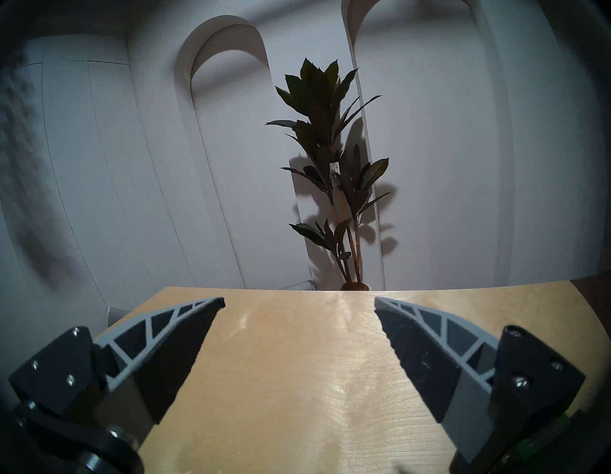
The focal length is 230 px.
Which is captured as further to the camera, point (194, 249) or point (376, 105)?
point (194, 249)

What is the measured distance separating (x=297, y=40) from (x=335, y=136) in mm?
640

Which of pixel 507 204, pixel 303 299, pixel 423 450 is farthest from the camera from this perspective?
pixel 507 204

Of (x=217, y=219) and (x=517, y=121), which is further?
(x=217, y=219)

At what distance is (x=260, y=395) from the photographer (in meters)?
0.347

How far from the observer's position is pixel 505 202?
4.021ft

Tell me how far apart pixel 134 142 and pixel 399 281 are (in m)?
2.347

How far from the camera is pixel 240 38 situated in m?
1.471

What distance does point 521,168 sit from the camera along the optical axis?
3.431 ft

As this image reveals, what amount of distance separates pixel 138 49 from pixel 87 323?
2.106 metres

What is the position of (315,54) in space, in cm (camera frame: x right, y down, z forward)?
(8.8, -103.3, 121.5)

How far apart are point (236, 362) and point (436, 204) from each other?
1.502 m

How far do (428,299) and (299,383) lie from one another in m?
0.315

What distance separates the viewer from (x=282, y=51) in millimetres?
1265

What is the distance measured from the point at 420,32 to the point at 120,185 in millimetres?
2258

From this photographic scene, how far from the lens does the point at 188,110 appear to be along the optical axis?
1.718 m

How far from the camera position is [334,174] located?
1252mm

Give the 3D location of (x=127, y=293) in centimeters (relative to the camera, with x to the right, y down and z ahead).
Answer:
(-127.6, 43.3, 157.3)

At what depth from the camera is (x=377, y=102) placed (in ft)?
4.483

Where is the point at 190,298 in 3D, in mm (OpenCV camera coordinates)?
(-349, 200, 715)

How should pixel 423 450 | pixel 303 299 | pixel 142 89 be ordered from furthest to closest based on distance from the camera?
pixel 142 89, pixel 303 299, pixel 423 450

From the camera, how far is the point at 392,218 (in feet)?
5.181

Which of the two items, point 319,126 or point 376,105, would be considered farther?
point 376,105
